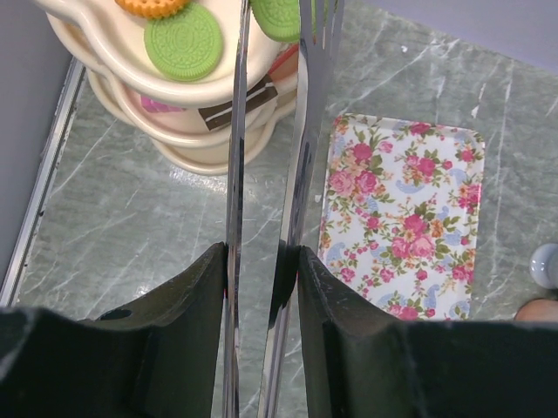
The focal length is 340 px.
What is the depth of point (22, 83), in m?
0.381
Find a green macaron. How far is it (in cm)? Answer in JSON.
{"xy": [183, 41], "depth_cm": 19.6}
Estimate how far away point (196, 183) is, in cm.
43.8
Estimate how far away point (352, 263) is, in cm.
45.3
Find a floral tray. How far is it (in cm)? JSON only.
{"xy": [402, 195], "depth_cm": 45.9}
